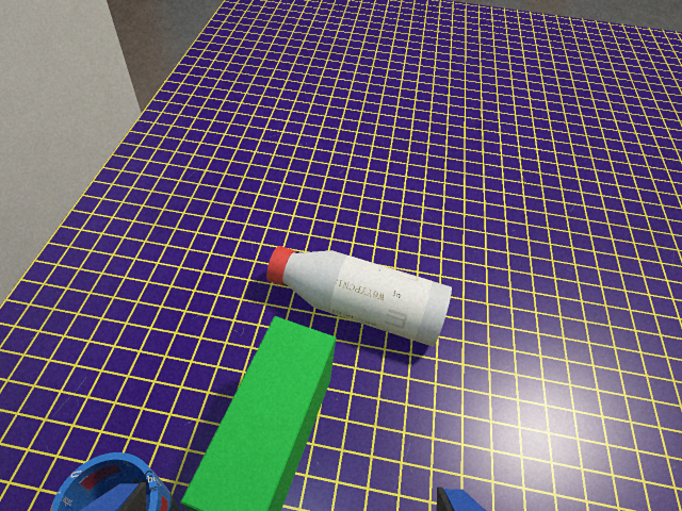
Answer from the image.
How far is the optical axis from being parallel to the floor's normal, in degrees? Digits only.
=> 38
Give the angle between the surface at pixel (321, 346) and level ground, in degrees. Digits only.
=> 0
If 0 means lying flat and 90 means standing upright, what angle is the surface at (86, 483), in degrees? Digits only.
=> 90
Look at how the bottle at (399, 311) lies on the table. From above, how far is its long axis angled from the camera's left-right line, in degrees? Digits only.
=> 18
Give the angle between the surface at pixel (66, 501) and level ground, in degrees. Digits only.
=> 89
